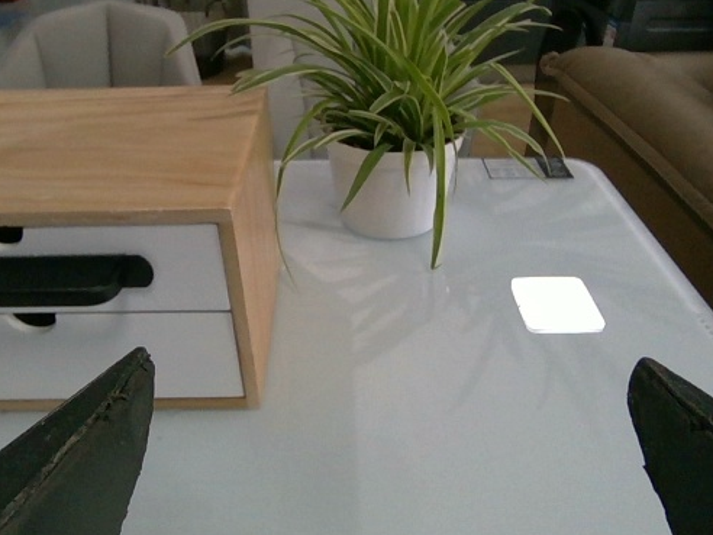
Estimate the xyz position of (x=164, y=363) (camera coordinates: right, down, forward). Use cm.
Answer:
(-16.0, 8.0, 48.0)

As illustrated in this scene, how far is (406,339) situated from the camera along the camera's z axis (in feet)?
1.996

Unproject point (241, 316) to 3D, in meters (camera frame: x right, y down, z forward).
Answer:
(-0.090, 0.038, 0.453)

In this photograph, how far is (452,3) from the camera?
1.935 feet

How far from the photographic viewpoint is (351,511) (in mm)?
453

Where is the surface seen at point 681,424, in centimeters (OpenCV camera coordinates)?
(4.9, 2.3, 8.7)

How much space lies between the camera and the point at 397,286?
681mm

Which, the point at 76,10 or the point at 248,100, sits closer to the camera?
the point at 248,100

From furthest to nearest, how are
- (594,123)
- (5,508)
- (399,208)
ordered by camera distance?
1. (594,123)
2. (399,208)
3. (5,508)

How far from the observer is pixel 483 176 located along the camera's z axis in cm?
91.2

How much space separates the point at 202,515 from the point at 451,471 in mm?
201

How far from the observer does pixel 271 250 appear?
0.611 metres

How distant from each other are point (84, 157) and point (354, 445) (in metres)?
0.331

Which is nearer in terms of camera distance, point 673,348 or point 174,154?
point 174,154

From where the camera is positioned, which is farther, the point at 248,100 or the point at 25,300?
the point at 248,100

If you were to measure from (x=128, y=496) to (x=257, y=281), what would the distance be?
16.62 inches

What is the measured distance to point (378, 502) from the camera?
1.504 ft

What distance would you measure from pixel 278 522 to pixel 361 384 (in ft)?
0.505

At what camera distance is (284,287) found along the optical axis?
677mm

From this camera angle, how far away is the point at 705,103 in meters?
1.288

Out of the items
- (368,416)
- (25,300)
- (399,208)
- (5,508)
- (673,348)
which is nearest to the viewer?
(5,508)

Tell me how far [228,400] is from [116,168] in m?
0.221

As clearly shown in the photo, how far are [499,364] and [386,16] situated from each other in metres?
0.378
